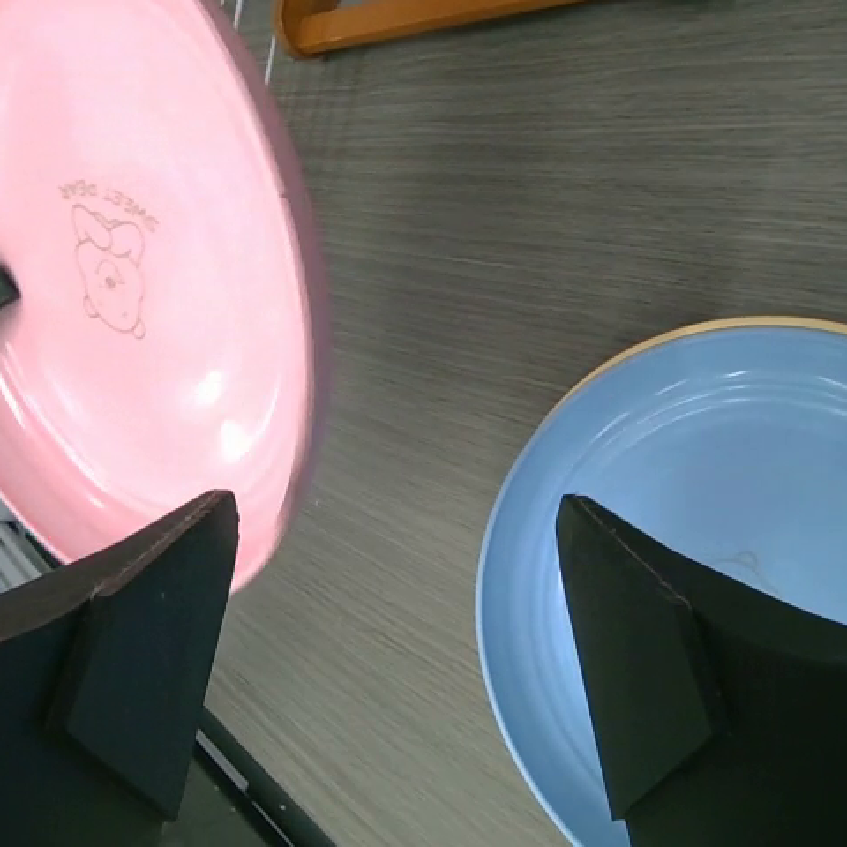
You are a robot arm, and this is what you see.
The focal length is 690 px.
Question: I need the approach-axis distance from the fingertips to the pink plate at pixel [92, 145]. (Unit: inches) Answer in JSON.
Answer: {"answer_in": 4.1}

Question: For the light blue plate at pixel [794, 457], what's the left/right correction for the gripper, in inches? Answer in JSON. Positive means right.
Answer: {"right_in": 5.4}

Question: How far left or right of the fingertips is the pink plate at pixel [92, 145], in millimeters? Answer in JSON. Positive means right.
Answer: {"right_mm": -87}

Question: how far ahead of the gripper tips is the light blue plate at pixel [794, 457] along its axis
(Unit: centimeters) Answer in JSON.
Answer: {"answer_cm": 6.1}

